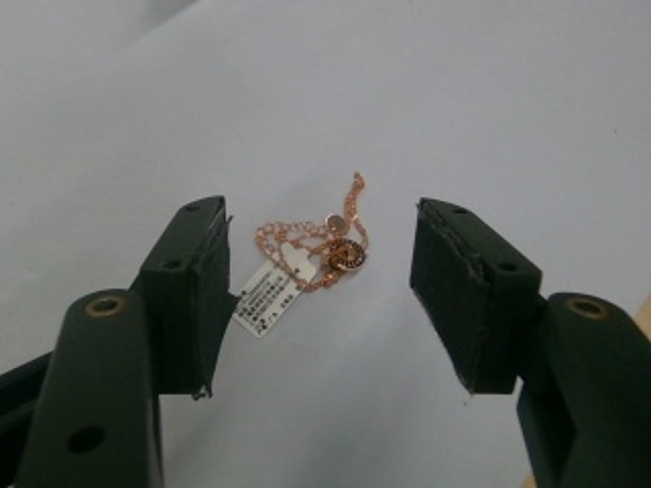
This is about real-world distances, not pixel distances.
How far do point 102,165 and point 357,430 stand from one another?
0.122m

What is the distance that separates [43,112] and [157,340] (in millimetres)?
120

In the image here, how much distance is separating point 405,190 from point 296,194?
4.2cm

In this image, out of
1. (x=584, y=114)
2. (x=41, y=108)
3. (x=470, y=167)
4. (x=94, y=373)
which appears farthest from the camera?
(x=584, y=114)

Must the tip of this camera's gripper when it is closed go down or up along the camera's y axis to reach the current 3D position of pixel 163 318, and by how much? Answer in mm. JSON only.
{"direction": "down", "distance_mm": 18}

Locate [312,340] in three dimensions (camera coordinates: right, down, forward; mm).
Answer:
(-5, 31, 144)

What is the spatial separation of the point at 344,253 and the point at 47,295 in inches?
3.80

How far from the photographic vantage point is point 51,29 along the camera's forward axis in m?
0.162

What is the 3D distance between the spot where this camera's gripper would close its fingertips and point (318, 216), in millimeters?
51

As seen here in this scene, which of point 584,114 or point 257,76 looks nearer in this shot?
point 257,76

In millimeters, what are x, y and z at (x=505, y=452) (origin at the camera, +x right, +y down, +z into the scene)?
(57, 67, 144)

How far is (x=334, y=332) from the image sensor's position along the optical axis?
0.146 metres

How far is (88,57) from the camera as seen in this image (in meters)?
0.161

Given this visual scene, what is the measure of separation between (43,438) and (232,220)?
107mm

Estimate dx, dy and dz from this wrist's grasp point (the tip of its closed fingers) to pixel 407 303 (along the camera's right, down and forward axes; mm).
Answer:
(31, 25, 47)

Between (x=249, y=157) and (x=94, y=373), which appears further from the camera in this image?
(x=249, y=157)

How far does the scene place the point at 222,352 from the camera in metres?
0.137

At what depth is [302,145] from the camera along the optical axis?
167 millimetres

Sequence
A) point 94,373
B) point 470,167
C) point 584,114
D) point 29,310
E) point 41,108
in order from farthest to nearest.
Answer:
point 584,114 > point 470,167 > point 41,108 > point 29,310 > point 94,373

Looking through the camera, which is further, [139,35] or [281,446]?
[139,35]

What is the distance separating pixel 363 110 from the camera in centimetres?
17.9

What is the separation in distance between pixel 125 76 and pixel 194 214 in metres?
0.098

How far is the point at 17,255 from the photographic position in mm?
133

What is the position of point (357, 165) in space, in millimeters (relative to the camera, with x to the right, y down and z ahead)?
(12, -30, 169)

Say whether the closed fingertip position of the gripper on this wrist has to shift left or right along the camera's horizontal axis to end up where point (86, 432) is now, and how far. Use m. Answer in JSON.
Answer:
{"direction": "left", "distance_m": 0.025}

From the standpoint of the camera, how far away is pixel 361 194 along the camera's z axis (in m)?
0.165

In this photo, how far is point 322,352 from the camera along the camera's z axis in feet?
0.469
